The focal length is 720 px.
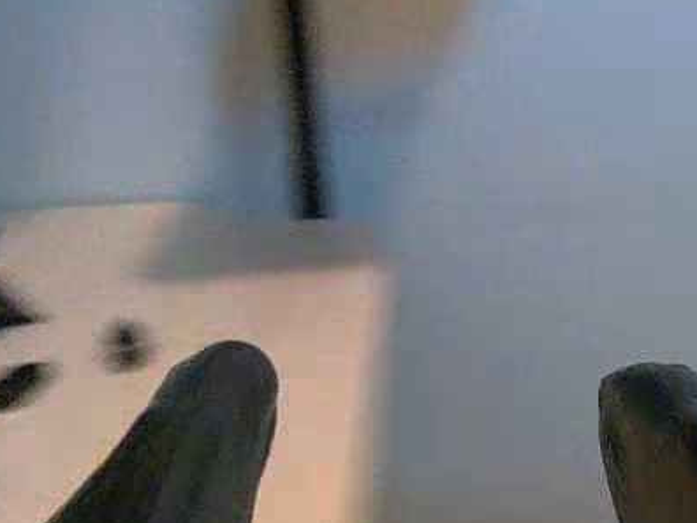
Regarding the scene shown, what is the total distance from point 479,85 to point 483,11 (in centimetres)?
4.5

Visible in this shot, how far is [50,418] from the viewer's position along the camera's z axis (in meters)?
0.287

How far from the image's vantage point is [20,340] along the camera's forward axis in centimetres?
35.3

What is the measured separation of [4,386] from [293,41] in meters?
0.256

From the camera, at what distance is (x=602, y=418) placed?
0.100 meters

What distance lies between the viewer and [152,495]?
64 millimetres

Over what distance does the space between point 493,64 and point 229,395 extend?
1.418ft

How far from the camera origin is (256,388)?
0.094 metres

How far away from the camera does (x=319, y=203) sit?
0.488 metres

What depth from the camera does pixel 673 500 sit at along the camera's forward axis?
75mm

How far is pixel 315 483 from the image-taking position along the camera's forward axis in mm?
245

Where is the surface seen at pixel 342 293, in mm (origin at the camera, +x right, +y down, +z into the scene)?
(-3, 18, 390)

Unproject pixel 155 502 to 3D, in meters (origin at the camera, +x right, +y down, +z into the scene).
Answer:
(-0.017, 0.022, 0.063)

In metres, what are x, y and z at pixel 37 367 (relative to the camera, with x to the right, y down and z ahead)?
(-0.136, 0.047, 0.320)

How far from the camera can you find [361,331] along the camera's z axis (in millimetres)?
349
